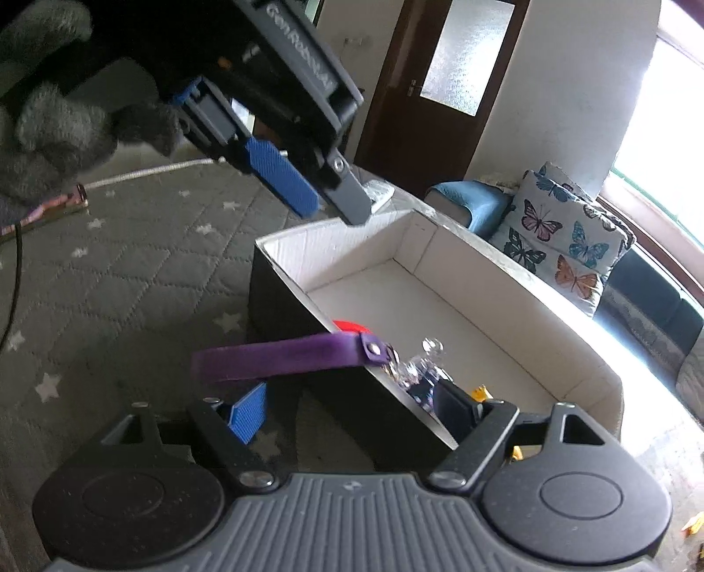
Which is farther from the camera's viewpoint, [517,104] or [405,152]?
[405,152]

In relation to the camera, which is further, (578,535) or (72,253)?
(72,253)

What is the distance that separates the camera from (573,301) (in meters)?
1.23

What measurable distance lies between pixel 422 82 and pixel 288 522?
263.1cm

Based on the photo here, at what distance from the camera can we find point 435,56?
1865 millimetres

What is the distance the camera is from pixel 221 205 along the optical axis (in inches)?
14.08

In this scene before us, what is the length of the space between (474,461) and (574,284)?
1.54m

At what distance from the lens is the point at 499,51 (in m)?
1.42

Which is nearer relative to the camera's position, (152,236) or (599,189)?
(152,236)

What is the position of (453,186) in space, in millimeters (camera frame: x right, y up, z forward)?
(400, 467, 1211)

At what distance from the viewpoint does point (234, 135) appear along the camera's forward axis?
16.9 cm

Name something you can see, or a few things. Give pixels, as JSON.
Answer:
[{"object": "open box", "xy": [445, 308]}]

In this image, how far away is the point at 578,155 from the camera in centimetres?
137.5

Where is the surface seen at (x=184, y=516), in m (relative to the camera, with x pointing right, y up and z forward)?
(-0.029, -0.036, 0.042)

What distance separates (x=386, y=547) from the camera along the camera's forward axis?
40 millimetres

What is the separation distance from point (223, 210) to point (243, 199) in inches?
1.61

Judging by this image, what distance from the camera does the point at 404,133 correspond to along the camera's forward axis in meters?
2.15

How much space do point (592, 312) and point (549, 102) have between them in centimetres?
119.1
